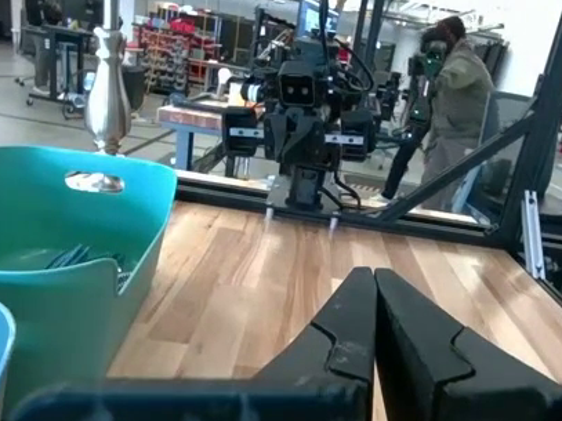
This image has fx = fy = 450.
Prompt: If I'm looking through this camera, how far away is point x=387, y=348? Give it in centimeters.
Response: 8.1 centimeters

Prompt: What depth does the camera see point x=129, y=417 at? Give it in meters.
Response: 0.035 meters

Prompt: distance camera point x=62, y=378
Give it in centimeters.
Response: 30.4 centimeters

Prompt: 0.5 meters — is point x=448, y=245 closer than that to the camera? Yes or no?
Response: No

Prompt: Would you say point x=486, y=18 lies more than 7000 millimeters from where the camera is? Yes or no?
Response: No

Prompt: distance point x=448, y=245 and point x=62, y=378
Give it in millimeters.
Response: 618 millimeters

